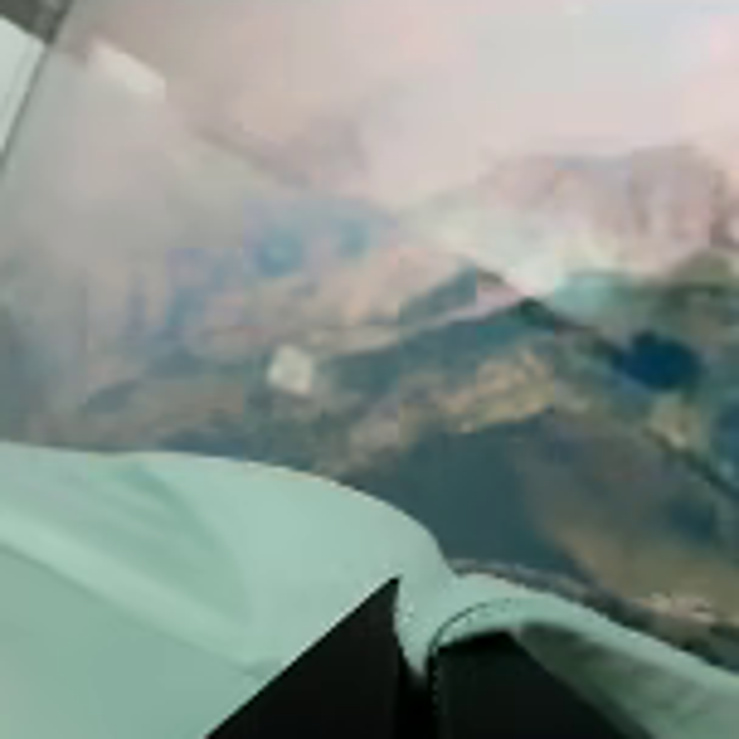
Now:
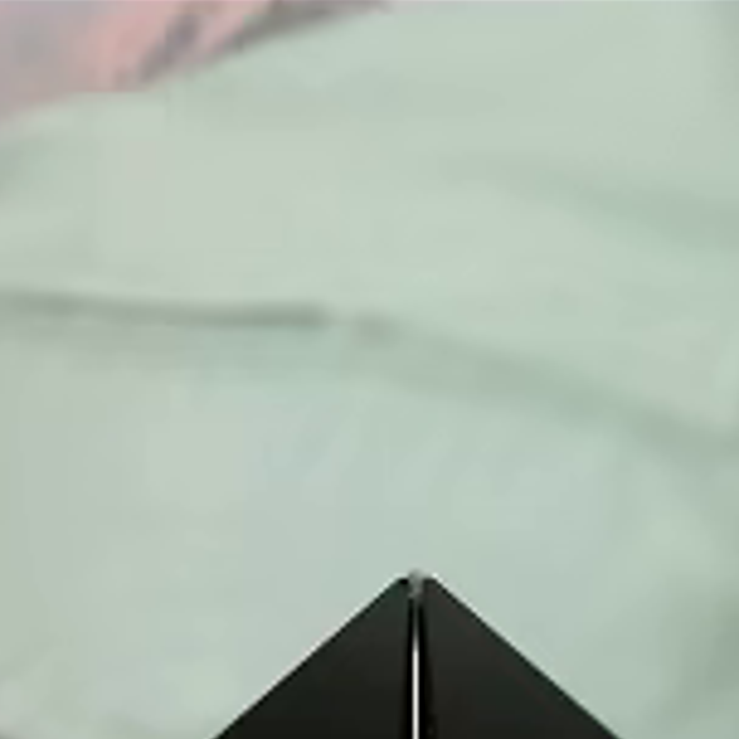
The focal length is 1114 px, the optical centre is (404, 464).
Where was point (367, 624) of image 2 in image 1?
on the gripper
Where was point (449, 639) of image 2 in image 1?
on the gripper
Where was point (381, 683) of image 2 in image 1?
on the gripper
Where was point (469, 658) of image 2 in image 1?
on the gripper
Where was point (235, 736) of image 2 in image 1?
on the gripper
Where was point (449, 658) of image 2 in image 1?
on the gripper
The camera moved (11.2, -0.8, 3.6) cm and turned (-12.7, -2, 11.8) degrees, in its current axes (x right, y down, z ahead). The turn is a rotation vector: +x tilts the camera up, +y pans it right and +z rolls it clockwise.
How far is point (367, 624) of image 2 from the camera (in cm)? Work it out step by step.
In image 1: it moves with the camera, so can't triangulate
Depth ≈ 15.0 cm
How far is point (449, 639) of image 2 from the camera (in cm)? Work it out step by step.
In image 1: it moves with the camera, so can't triangulate
Depth ≈ 14.6 cm
